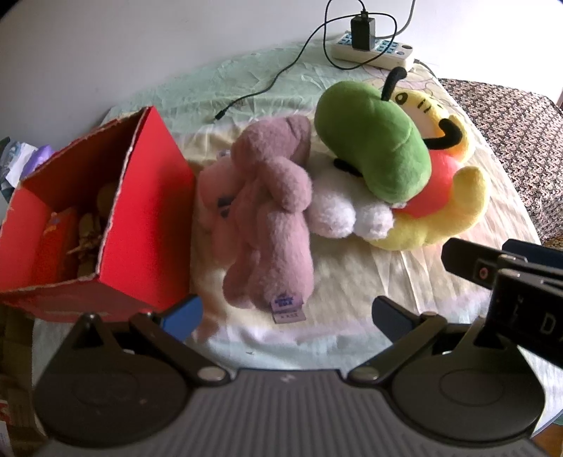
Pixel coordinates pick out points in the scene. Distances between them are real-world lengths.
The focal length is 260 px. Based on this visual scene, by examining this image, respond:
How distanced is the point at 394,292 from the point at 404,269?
26 millimetres

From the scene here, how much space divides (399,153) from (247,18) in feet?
1.75

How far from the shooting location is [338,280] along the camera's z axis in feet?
0.80

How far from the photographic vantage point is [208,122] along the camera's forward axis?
0.39m

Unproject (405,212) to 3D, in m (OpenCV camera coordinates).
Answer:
(0.098, -0.019, 0.208)

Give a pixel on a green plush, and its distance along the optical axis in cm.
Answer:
(372,140), 16.9 cm

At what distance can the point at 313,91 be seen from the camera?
38.9cm

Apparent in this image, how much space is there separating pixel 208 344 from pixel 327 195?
0.17m

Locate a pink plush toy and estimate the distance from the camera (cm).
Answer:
(267,214), 16.7 cm

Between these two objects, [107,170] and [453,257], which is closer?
[453,257]

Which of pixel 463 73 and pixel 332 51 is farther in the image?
pixel 463 73

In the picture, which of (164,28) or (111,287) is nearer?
(111,287)

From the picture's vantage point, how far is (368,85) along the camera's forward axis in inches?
7.37

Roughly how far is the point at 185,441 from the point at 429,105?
0.28 metres

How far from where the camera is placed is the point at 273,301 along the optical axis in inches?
6.16

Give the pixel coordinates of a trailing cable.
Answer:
(293, 62)

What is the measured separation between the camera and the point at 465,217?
0.18 m

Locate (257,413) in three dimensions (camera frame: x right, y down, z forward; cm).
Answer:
(-0.7, 3.8, 4.6)

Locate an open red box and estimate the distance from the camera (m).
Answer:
(116, 218), 0.160 m

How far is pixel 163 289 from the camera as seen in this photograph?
21.3 cm

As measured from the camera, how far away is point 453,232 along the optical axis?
203 mm
